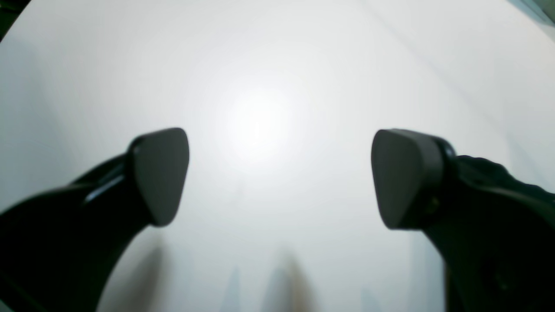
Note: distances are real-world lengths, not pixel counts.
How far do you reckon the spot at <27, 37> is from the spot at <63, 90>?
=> 68 millimeters.
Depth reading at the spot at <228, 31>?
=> 254 millimeters.
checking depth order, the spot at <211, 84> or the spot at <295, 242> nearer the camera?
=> The spot at <295, 242>.
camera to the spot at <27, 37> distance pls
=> 205 millimeters.
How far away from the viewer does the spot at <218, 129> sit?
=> 212 millimeters.
